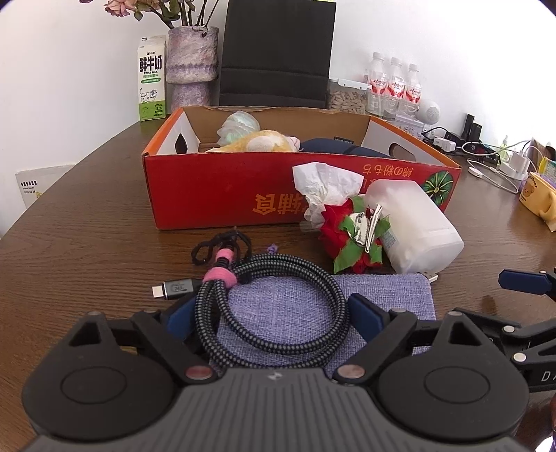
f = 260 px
**When you look at this photo, can you tell me which of the two, the red cardboard box @ [222, 187] or the purple cloth pouch @ [389, 296], is positioned farther away from the camera that took it?**
red cardboard box

**Say whether the crumpled tissue @ [323, 187] sits closer to the lens than the black paper bag @ [278, 52] does.**
Yes.

**From this vantage point, how far off is point [435, 139]? (Unit: m) Leave out the unit.**
0.616

**Depth-wise, which is further back, the plush toy @ [261, 140] or the milk carton @ [152, 83]?**
milk carton

**Estimate depth: point [153, 56]. (Unit: m) Leave out the unit.**
0.482

**How far off is the metal clip @ [361, 233] from whoever took this picture? (Unit: m) Leave out the unit.**
0.183

**Is point [281, 319] more than 0.21 meters from where the picture was taken?**
No.

